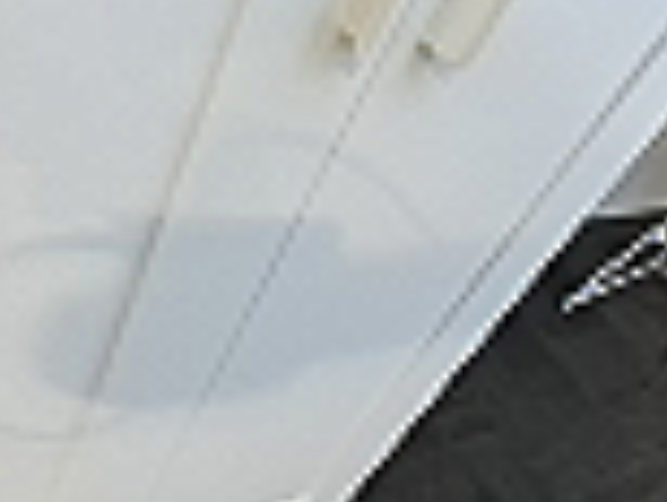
Q1. Which one is closer to the lens, the point at column 489, row 497 or the point at column 610, row 56, in this image?
A. the point at column 610, row 56
B. the point at column 489, row 497
A1. A

Q2. how far away is the point at column 619, row 437 from the point at column 229, row 341
A. 1.35 m
B. 0.63 m
A2. A

Q3. Check: the point at column 619, row 437 nearer than 3 m to camera?
A. No
B. Yes
A3. B

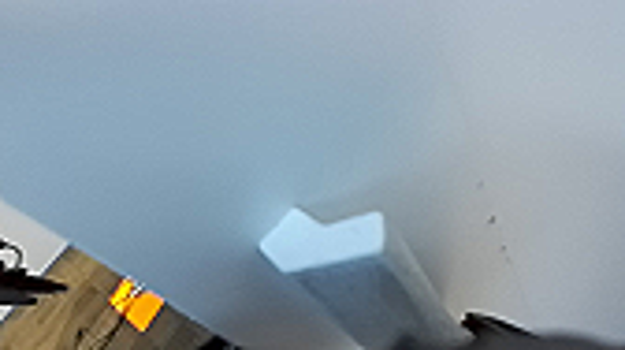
Q4. Which one is closer to the lens, the point at column 169, row 333 or the point at column 65, row 310, in this image?
A. the point at column 65, row 310
B. the point at column 169, row 333
A4. B

Q5. how far away is the point at column 169, row 333 from the point at column 42, row 314
A. 0.75 m
B. 1.46 m
A5. B

Q6. Check: the point at column 31, row 333 nearer than 5 m to camera?
A. Yes
B. No
A6. A

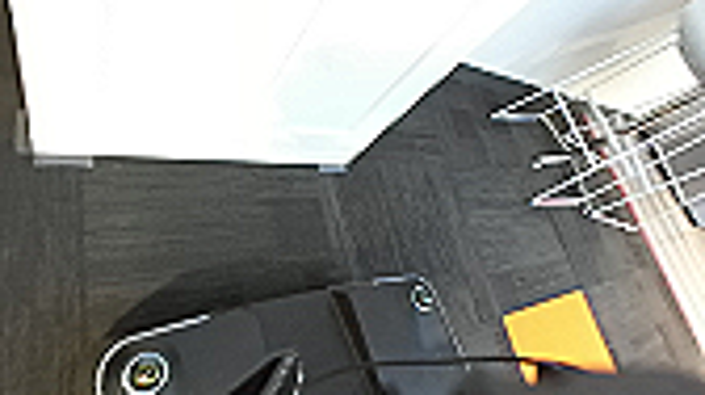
Q7. Which one is closer to the lens, the point at column 618, row 136 or the point at column 400, row 102, in this image?
A. the point at column 400, row 102
B. the point at column 618, row 136
A7. A

Q8. how far away is the point at column 174, row 241 from the point at column 400, row 102
A. 0.64 m
B. 0.29 m
A8. A

Q9. Check: the point at column 165, row 98 nearer than 0.5 m to camera?
A. Yes
B. No
A9. B

